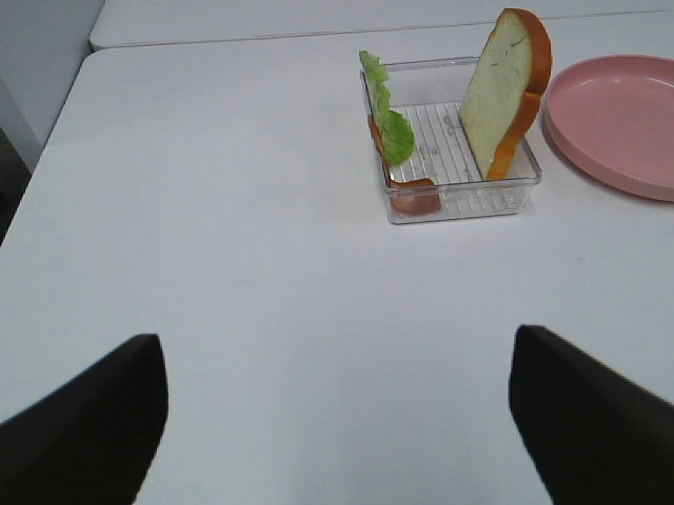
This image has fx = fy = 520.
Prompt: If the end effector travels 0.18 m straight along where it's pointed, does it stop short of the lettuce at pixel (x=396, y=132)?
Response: Yes

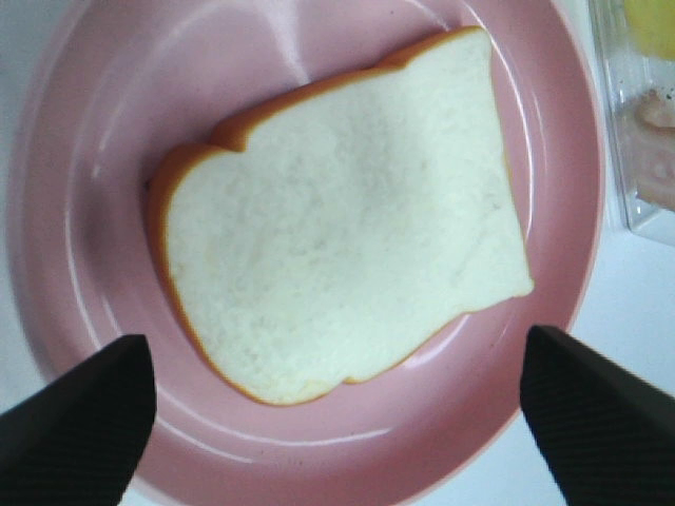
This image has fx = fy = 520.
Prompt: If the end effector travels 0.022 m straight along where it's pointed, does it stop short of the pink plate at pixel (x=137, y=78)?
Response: Yes

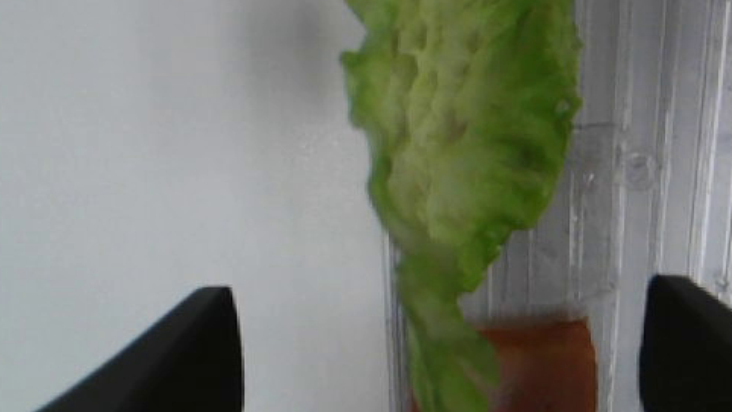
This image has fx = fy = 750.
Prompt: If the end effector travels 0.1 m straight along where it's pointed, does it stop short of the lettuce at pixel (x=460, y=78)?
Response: No

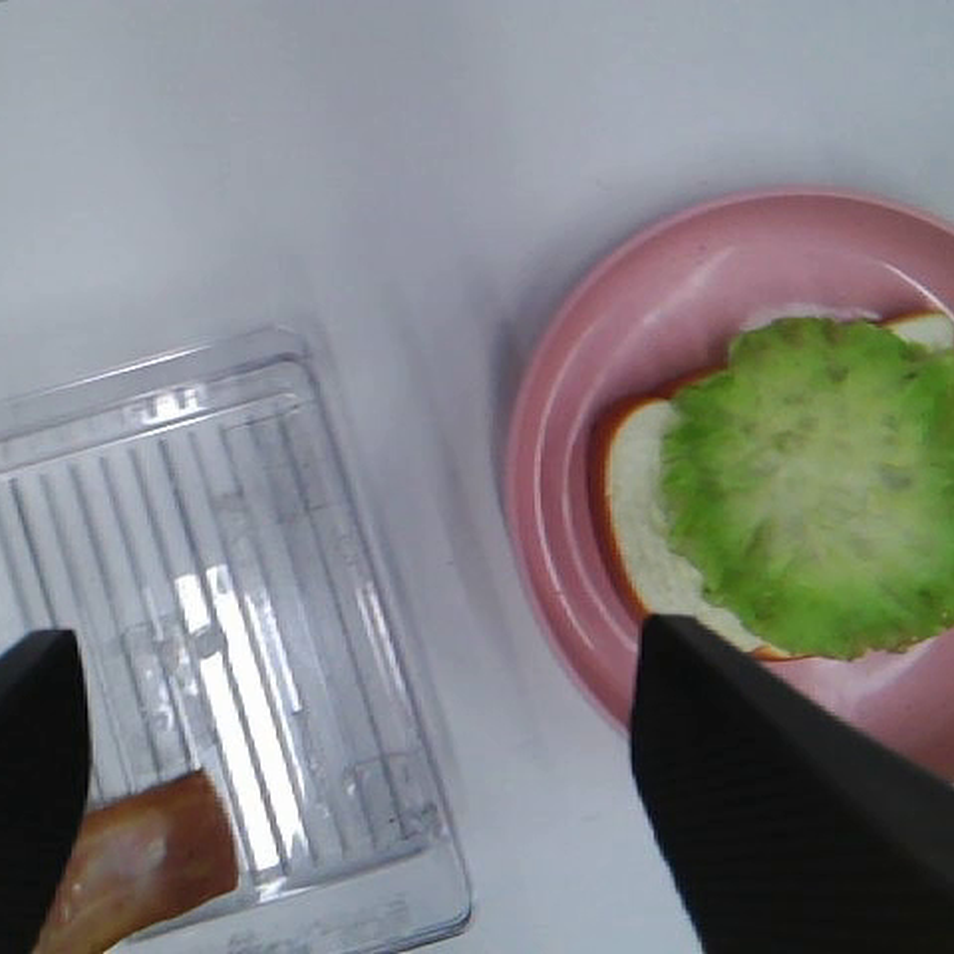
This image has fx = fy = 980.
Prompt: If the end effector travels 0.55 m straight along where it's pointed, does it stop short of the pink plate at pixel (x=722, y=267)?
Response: No

